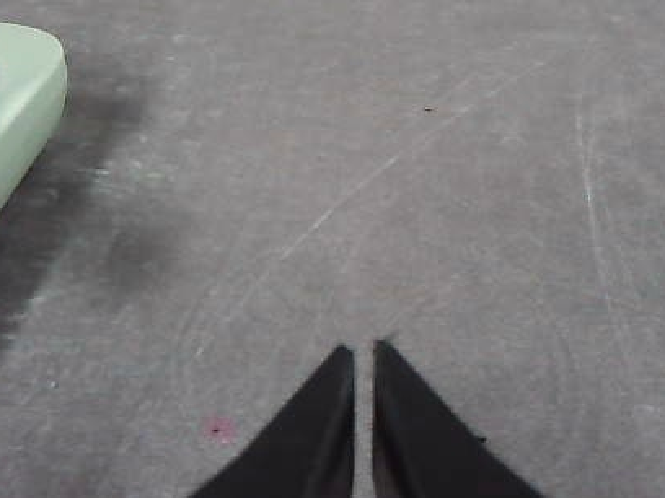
1. What depth does the camera see point <4, 93> at? I need it in centimetres. Number only.
32.0
2. How far is point <147, 106> away from point <556, 134>? I need it in centimetres. Number only.
24.1
3. What distance is point <317, 7> from the camera at? I need it in centimetres. Number only.
57.3
4. Answer this for the image: point <564, 210> closer to the camera than point <556, 134>?
yes
